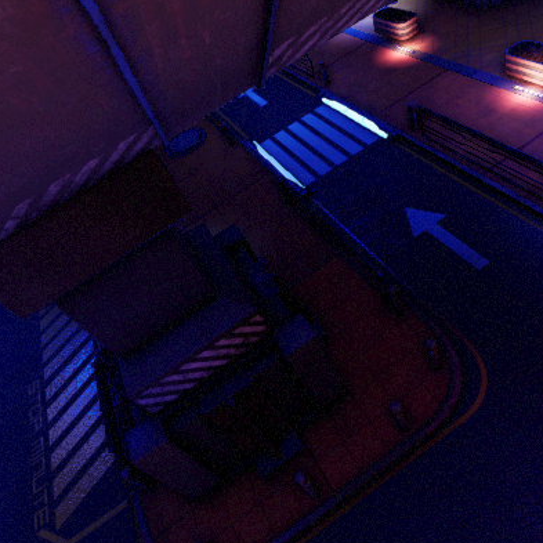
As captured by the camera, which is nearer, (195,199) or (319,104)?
(195,199)

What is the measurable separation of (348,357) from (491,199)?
612 cm

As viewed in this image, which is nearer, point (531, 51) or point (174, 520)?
point (174, 520)

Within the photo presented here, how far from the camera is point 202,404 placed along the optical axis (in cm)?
868

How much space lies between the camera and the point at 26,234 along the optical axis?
527 cm

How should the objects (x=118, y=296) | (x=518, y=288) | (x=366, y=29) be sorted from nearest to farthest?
(x=118, y=296)
(x=518, y=288)
(x=366, y=29)

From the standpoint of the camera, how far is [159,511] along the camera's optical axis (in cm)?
1054

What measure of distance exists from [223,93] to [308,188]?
10.5 meters

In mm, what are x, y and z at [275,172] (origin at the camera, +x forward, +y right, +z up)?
(16167, 131, 3826)

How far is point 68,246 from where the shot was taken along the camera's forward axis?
5638 mm

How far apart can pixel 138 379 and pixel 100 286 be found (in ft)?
6.77

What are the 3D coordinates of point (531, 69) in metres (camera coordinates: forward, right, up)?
(13.98, 8.52, 6.71)

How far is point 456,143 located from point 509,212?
3.16 metres

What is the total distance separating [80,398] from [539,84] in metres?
17.5

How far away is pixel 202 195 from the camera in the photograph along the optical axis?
1683cm

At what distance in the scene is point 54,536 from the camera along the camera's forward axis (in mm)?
11237

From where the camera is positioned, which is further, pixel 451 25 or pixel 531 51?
pixel 451 25

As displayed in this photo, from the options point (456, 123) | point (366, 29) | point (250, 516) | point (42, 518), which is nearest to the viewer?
point (250, 516)

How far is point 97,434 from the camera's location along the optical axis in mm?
12454

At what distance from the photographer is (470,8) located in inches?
721

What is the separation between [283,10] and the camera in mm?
3933

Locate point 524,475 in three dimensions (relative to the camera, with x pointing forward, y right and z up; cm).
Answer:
(888, 458, -360)

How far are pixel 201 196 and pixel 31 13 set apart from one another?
48.4 ft
